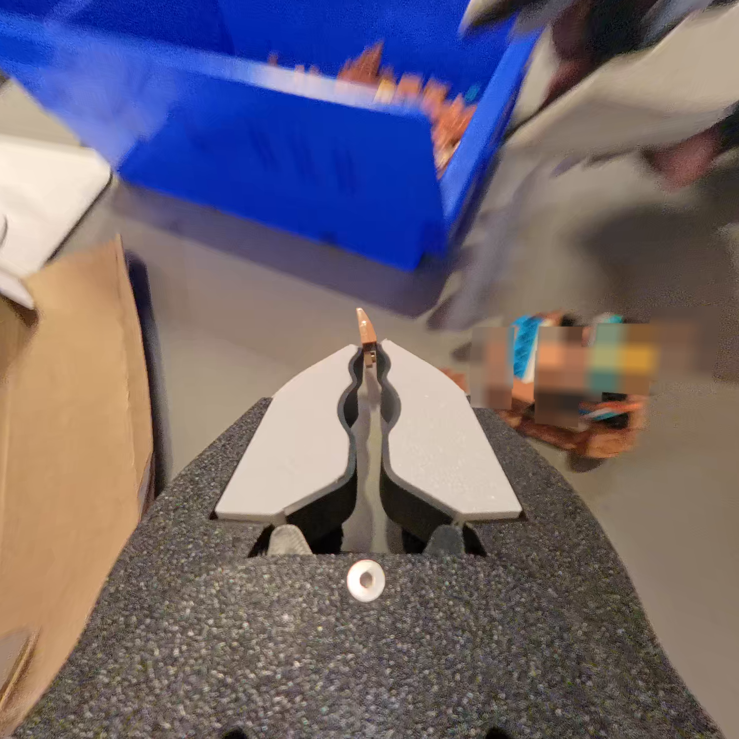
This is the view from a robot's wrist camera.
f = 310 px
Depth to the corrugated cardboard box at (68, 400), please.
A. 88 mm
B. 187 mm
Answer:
B.
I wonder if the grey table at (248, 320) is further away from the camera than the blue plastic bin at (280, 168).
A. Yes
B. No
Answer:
A.
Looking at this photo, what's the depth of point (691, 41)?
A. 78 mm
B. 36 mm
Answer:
A.
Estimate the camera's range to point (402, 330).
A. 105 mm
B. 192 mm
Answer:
B.
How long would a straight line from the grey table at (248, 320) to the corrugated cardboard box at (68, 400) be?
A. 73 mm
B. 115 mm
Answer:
B.
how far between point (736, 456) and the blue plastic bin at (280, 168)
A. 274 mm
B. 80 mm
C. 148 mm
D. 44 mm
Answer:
A.
